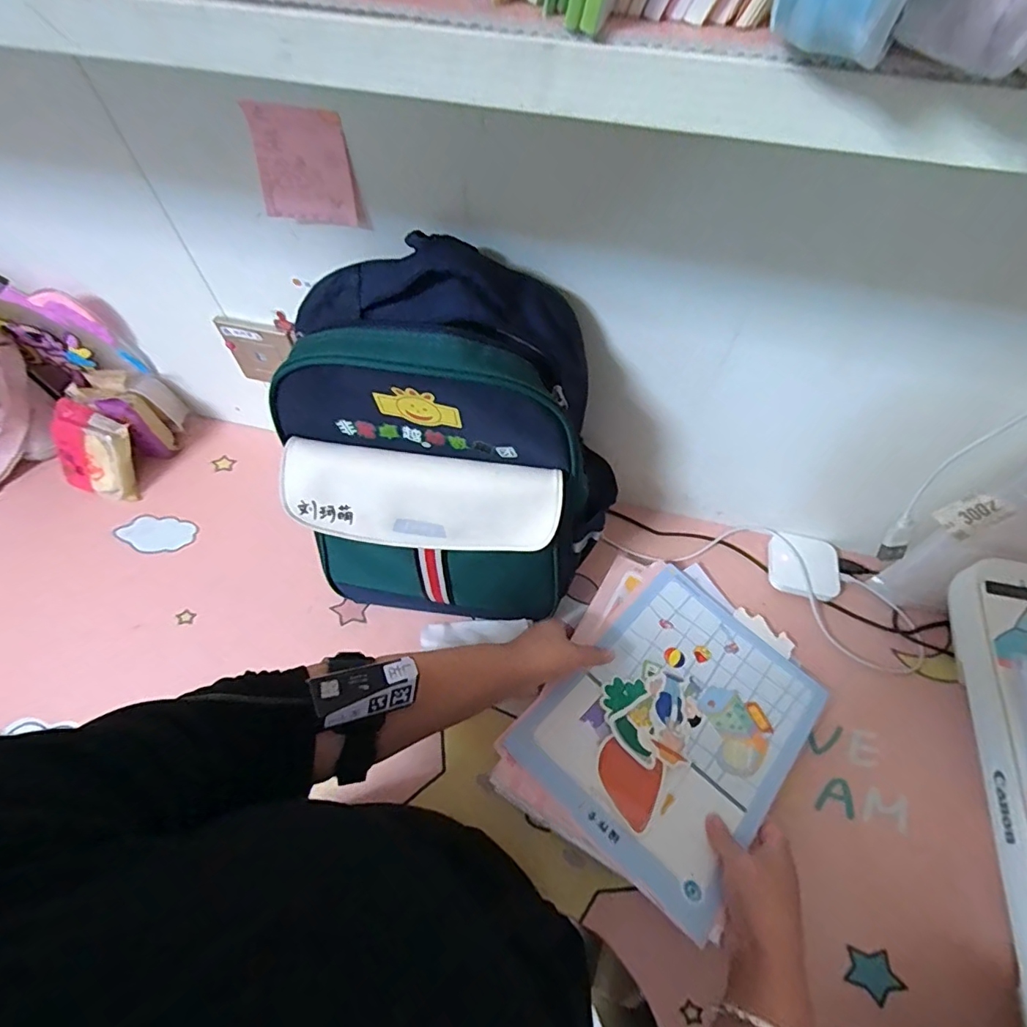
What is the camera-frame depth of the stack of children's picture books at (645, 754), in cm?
51.8
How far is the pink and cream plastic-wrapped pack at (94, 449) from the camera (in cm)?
67.4
